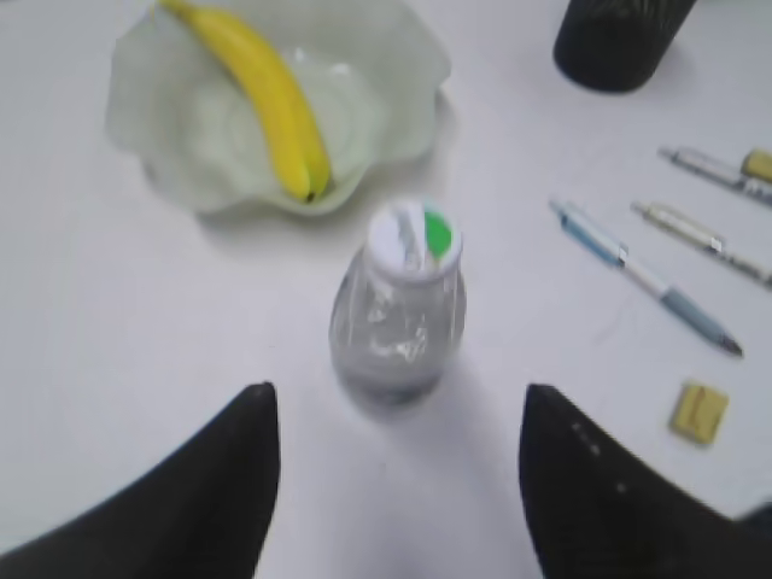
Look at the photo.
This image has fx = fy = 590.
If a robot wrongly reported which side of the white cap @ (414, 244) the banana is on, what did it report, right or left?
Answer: right
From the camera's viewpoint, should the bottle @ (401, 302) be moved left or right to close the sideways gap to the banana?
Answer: left
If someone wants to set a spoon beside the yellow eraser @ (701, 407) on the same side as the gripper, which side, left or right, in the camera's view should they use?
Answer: left
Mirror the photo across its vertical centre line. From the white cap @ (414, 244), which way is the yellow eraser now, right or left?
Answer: left
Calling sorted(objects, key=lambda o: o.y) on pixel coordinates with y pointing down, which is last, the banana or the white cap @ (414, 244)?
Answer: the white cap
